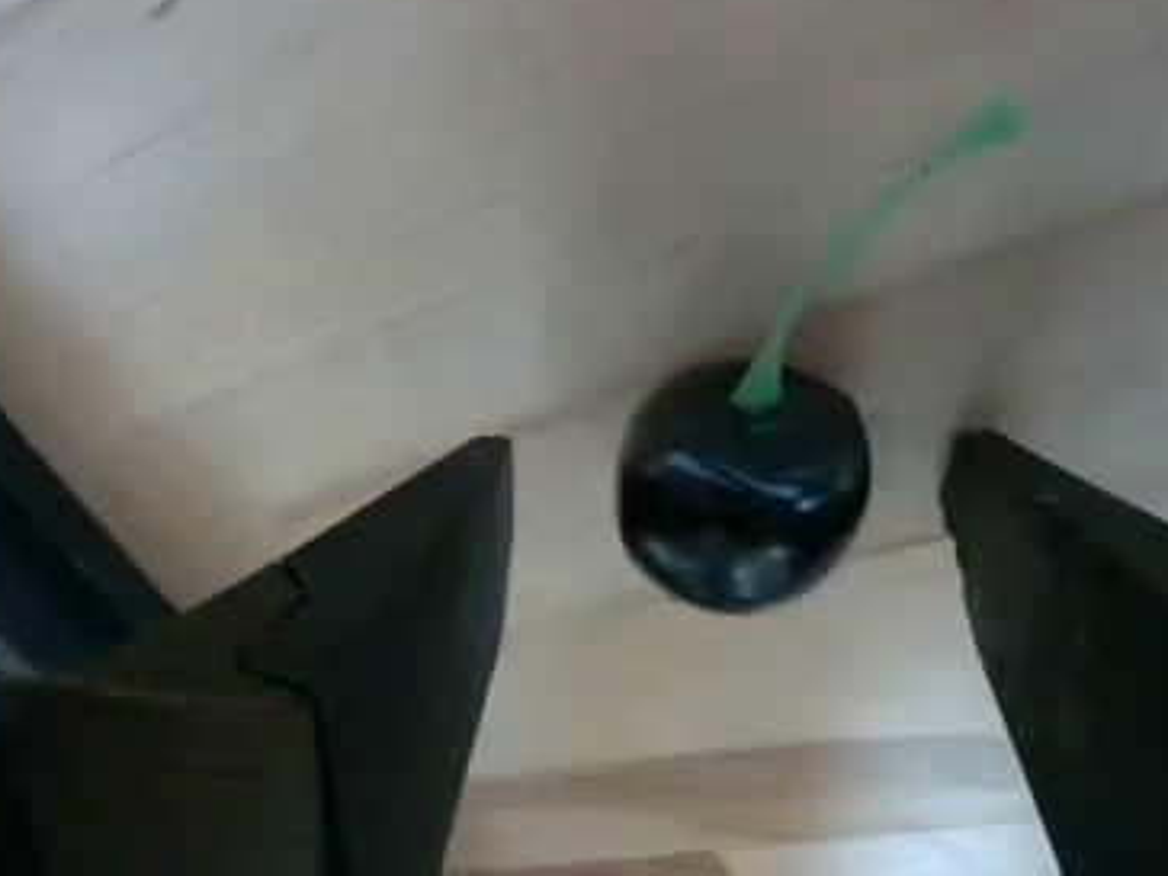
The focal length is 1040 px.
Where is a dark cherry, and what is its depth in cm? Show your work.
Pixel: (739, 486)
Edge pixels: (620, 487), (867, 487)
Apparent size = 867 - 620 = 247 px
True size ≈ 2.2 cm
Depth = focal length · true size / apparent size = 1040 · 2.2 / 247 = 9.3 cm
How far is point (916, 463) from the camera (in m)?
0.099
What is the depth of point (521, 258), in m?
0.097
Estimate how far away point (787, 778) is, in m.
0.129
